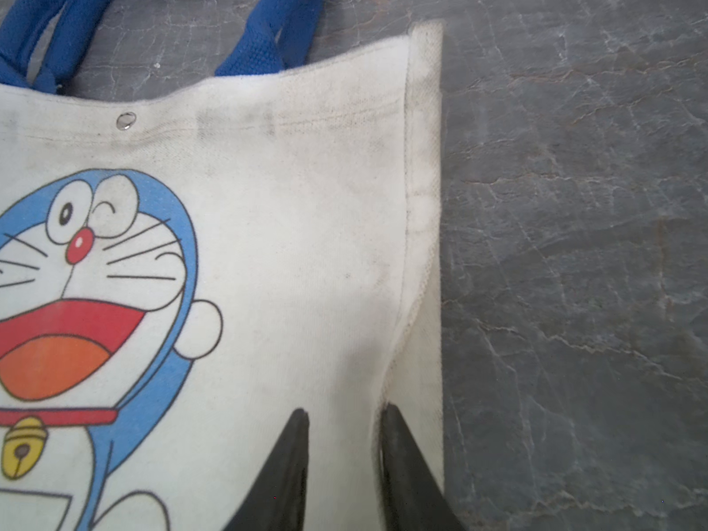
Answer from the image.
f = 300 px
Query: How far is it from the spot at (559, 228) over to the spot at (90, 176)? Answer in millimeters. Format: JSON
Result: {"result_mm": 226}
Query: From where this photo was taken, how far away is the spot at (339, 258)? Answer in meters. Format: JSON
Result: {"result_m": 0.126}
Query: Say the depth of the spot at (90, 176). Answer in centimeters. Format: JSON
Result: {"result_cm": 14.5}
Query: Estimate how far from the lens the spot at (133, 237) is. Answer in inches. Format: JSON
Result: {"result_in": 5.3}
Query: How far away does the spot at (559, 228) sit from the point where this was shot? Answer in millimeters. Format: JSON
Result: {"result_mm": 135}
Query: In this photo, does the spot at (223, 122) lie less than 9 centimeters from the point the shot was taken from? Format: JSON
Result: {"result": false}
